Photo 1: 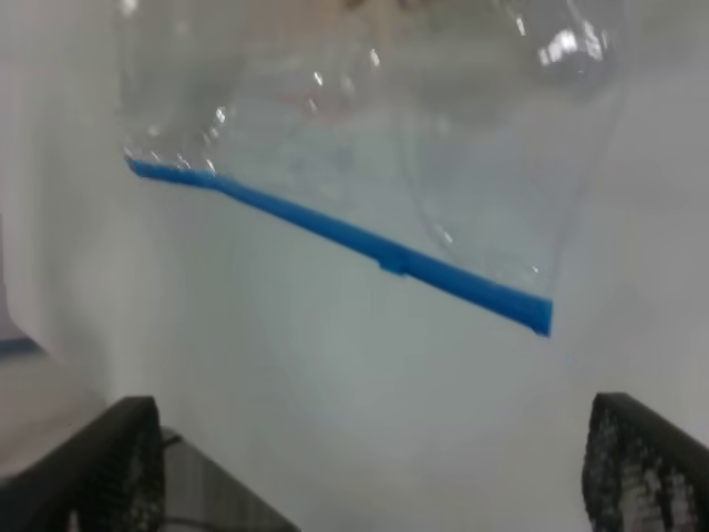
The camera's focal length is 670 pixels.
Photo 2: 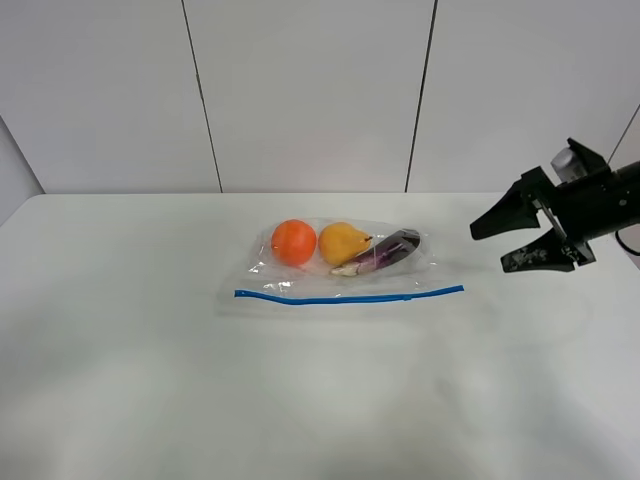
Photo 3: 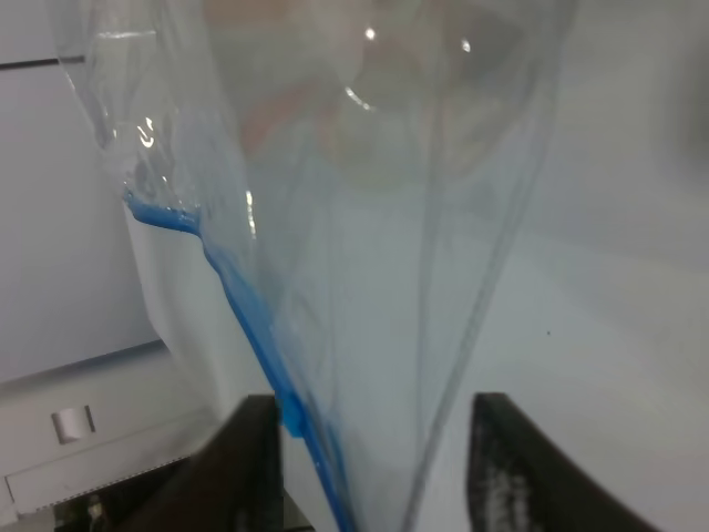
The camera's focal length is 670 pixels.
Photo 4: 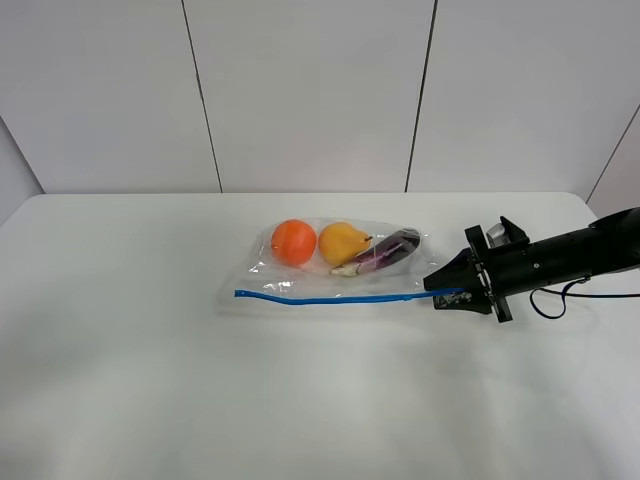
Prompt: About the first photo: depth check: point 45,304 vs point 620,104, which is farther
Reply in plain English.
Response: Of the pair point 45,304 and point 620,104, the one farther out is point 45,304.

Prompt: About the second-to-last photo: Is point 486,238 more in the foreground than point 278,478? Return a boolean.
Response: false

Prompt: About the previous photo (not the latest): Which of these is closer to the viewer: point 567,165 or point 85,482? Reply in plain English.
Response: Weighing point 567,165 against point 85,482 for camera distance, the nearer is point 567,165.

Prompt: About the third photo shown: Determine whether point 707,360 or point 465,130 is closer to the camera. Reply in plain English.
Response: In the depth comparison of point 707,360 and point 465,130, the closer one is point 707,360.

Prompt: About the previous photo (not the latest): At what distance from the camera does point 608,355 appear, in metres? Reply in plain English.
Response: From the lens, point 608,355 is about 0.179 m away.

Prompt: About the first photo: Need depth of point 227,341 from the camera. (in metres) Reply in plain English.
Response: Point 227,341 lies at roughly 0.494 m from the camera.

